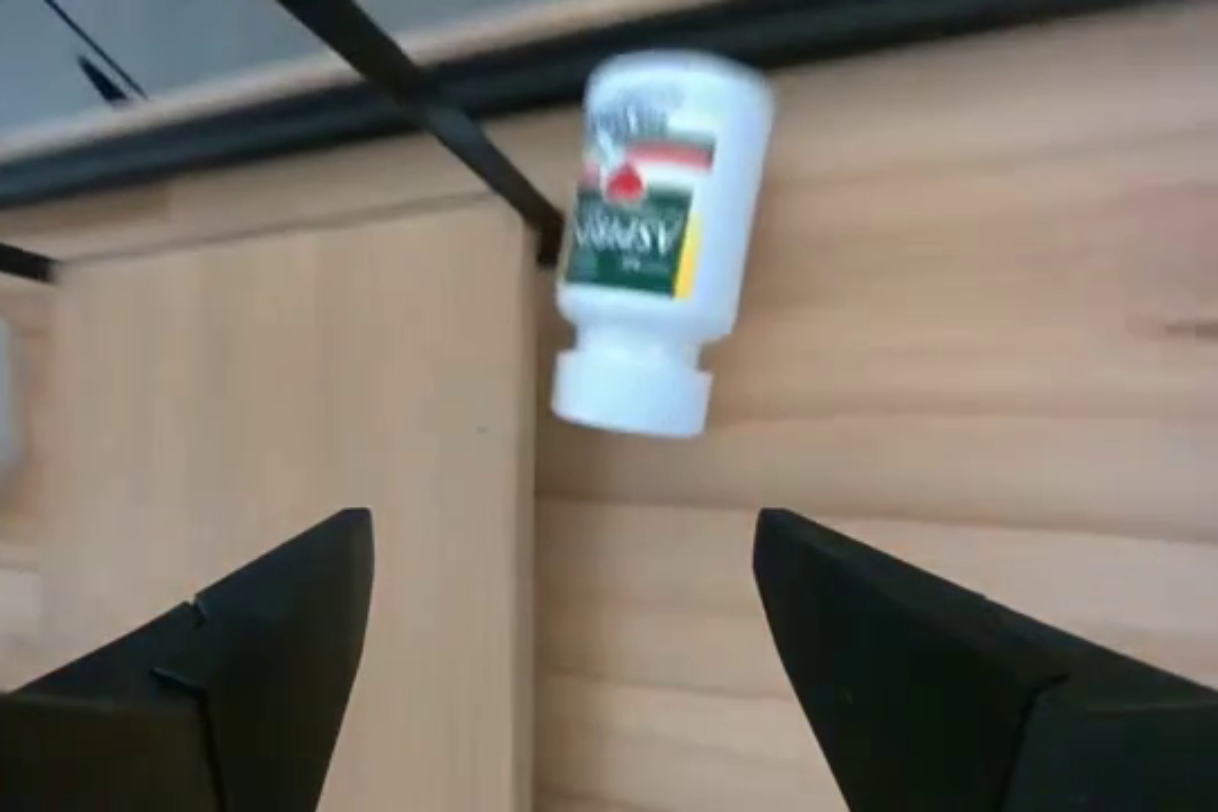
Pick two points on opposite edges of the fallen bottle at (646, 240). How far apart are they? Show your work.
Physical span ~ 4.7 cm
Opposite edges: (567, 229), (745, 255)
Span in pixels = sqrt((745 - 567)**2 + (255 - 229)**2) = 180 px
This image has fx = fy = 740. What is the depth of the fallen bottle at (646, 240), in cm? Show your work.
Depth = focal length * physical span / span in pixels = 740 * 4.7 / 180 = 19.3 cm
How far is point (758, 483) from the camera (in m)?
0.216
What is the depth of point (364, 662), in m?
0.215
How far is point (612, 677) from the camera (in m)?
0.229
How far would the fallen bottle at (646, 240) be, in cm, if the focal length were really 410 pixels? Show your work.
Depth = focal length * physical span / span in pixels = 410 * 4.7 / 180 = 10.7 cm
